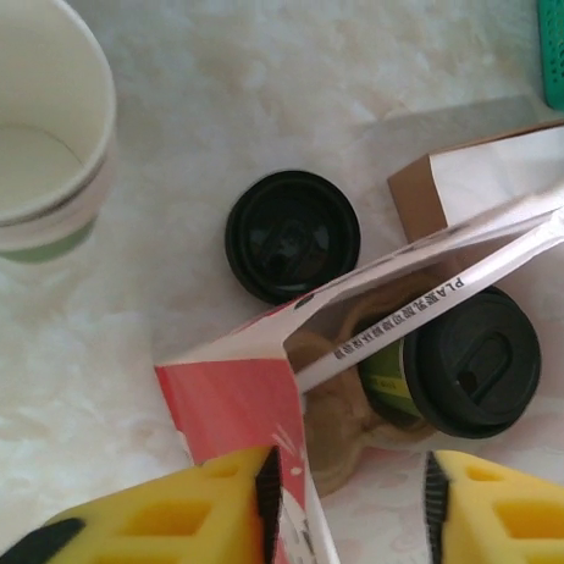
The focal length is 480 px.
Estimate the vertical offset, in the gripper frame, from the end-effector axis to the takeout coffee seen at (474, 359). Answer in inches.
Down by 2.8 inches.
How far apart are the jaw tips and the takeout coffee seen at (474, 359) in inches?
7.0 inches.
